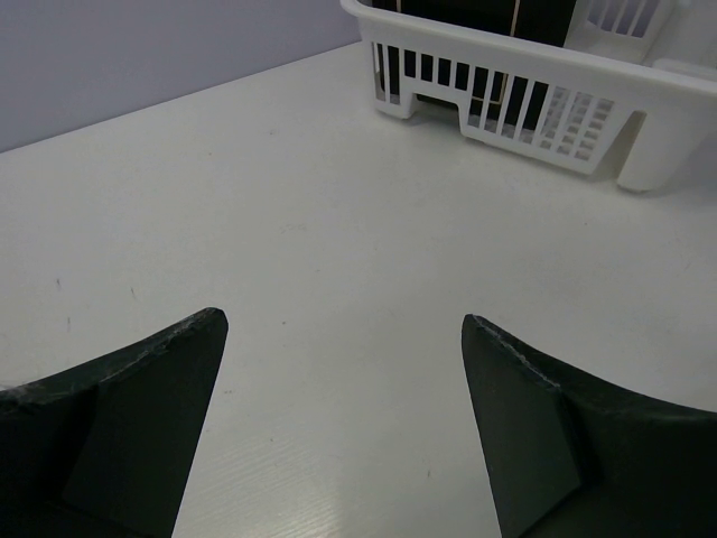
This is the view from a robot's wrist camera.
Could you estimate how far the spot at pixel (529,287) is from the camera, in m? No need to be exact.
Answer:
about 0.41 m
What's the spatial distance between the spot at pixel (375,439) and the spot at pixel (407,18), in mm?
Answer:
about 389 mm
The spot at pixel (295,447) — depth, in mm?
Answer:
about 342 mm
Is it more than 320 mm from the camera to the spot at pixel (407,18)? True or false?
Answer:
true
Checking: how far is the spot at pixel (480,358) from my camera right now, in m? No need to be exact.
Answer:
about 0.13 m
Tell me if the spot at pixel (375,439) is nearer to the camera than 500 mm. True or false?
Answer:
true
